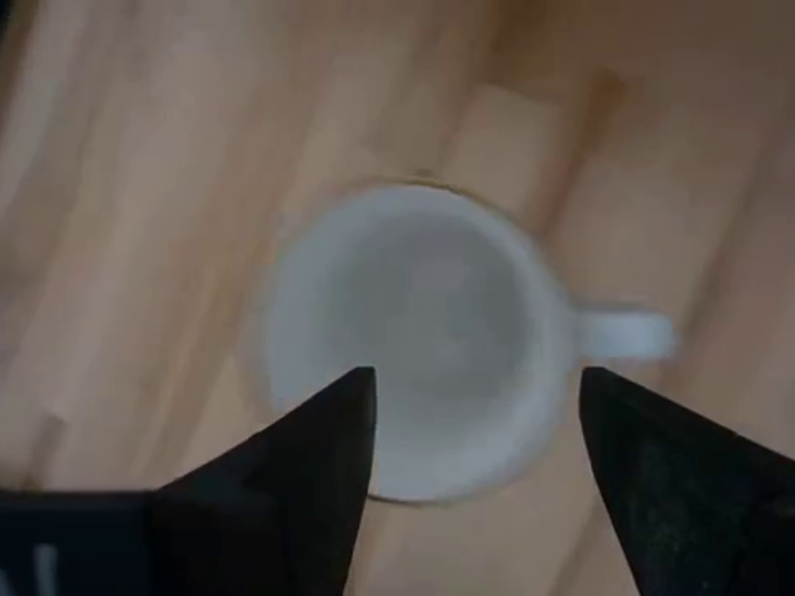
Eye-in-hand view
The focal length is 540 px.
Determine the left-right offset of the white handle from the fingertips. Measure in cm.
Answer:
8.0 cm to the right
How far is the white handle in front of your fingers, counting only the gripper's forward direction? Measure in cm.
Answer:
approx. 13.7 cm
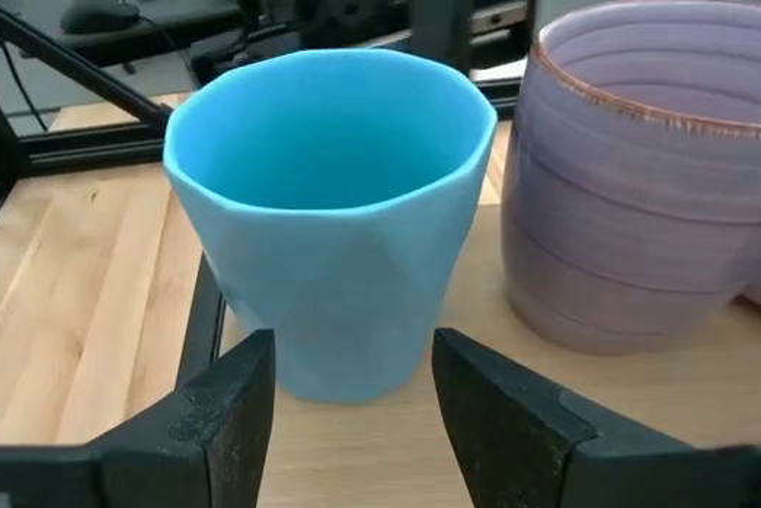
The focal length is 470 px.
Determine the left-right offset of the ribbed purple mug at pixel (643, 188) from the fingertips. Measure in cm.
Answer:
7.1 cm to the right
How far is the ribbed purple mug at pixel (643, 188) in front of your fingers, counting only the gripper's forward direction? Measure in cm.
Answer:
approx. 1.9 cm
